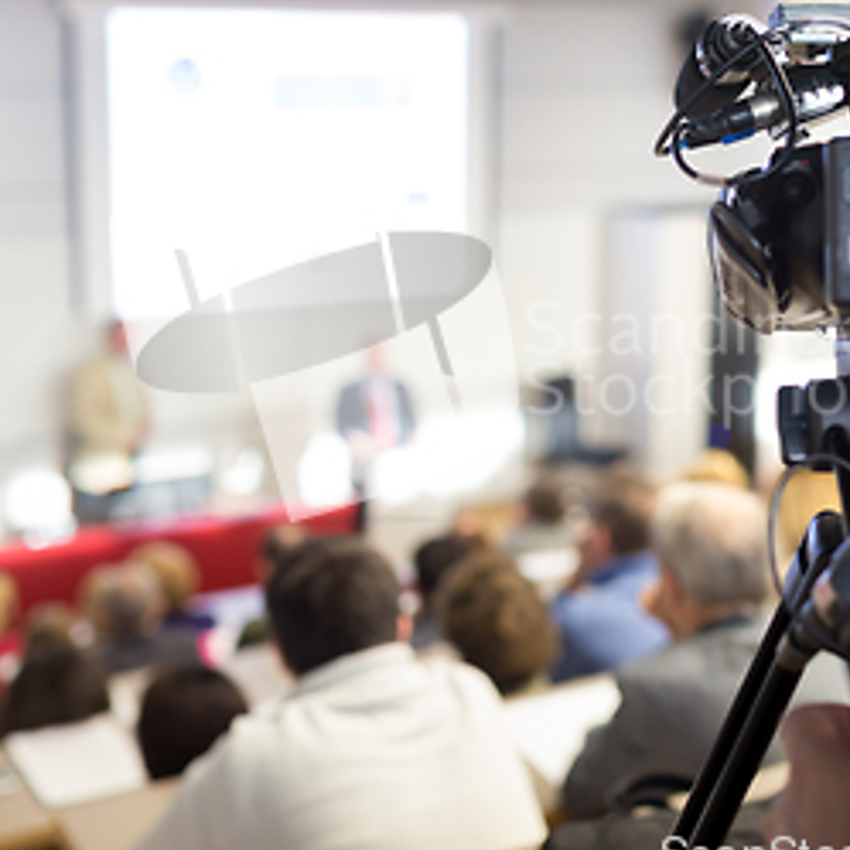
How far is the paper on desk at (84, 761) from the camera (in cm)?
263.1
